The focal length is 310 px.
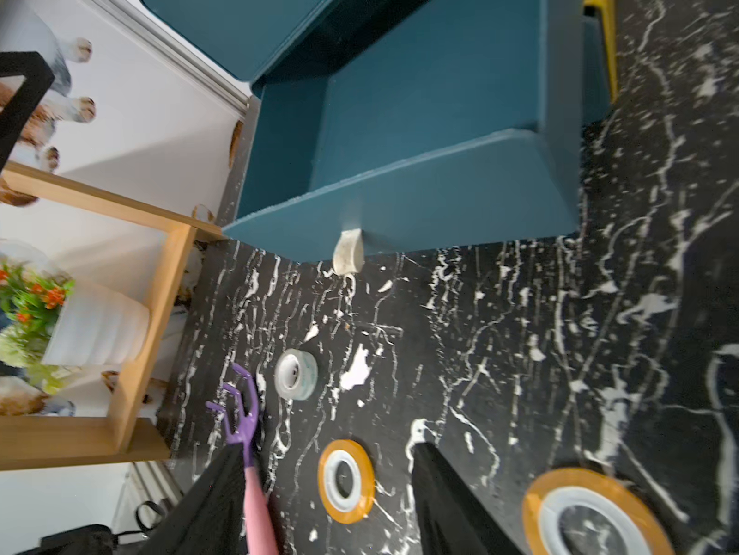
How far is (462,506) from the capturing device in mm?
70

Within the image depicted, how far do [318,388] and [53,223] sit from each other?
56.1 centimetres

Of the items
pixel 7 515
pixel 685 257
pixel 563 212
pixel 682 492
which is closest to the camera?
pixel 563 212

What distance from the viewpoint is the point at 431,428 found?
0.728 ft

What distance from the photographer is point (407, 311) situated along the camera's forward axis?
262 mm

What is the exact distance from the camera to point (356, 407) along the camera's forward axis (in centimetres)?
26.6

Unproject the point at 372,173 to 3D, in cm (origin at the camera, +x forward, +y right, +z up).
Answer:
(11.3, 0.0, 3.4)

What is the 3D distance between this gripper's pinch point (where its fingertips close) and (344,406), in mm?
189

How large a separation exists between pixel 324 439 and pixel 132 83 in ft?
2.340

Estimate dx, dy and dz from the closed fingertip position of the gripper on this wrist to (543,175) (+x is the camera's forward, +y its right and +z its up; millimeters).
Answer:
(6, 63, 80)

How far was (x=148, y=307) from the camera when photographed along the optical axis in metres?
0.514

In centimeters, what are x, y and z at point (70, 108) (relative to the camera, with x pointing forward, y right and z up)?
(48.7, -53.1, 28.0)

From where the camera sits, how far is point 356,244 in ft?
0.521

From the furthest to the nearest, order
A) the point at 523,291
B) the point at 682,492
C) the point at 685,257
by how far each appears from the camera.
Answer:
the point at 523,291, the point at 685,257, the point at 682,492

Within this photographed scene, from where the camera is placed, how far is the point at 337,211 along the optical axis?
0.145 meters

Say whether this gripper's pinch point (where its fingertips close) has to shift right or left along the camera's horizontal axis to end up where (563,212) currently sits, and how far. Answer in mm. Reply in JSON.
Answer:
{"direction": "right", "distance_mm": 79}

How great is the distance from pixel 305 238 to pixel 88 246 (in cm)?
57.9

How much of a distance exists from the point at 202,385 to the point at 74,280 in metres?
0.240

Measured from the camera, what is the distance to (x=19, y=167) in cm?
32.3

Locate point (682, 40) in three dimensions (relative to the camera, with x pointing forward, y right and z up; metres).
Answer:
(0.202, 0.173, 0.124)

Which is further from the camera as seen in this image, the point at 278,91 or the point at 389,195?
the point at 278,91

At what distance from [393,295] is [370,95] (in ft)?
0.487

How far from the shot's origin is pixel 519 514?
179 mm

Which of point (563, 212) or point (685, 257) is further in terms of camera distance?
point (685, 257)

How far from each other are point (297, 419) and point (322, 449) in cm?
4.6

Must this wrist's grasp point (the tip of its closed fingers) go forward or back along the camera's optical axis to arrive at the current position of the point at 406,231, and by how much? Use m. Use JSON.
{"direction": "forward", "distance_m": 0.060}

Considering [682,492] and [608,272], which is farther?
[608,272]
